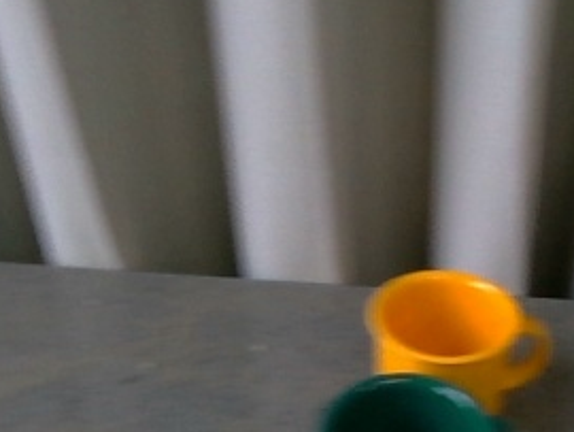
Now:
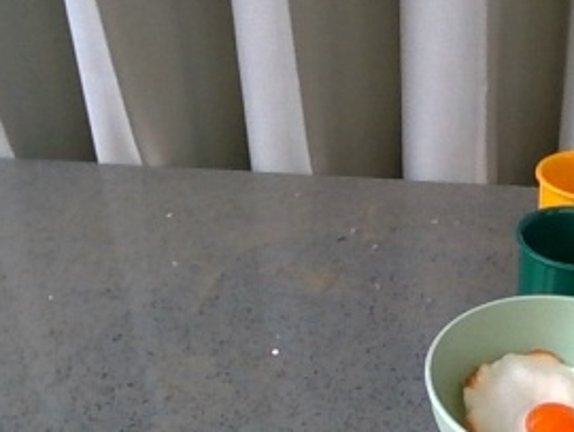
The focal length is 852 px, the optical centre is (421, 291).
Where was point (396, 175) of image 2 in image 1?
[227, 270]
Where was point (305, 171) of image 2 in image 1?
[108, 264]
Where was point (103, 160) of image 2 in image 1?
out of view
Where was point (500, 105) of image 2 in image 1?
[351, 191]
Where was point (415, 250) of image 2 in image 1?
[225, 397]
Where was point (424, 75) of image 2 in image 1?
[247, 157]
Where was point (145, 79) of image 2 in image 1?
out of view
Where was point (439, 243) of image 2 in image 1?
[259, 385]
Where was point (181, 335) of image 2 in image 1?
out of view
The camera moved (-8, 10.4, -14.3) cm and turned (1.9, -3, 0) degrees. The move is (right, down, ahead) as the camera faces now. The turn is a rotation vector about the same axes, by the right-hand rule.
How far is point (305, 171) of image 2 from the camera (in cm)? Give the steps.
Match in image 1: (108, 264)
Lens distortion: small
Corrected for the turn = (108, 264) rotated by (-1.9, 3, 0) degrees = (158, 292)
Disparity in x = 158 − 305 = -147 px
Pixels from centre = 158 − 421 = -263 px
Depth = (focal length × move right − pixels from centre × move ahead) ÷ disparity = (852 × (-8) − (-263) × (-14.3)) ÷ (-147) = (-6816 − 3760.9) ÷ (-147) = -10576.9 ÷ (-147) = 72.0 cm
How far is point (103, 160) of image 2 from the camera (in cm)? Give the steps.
Match in image 1: out of view, so can't triangulate
Estimated depth ≈ 73.9 cm
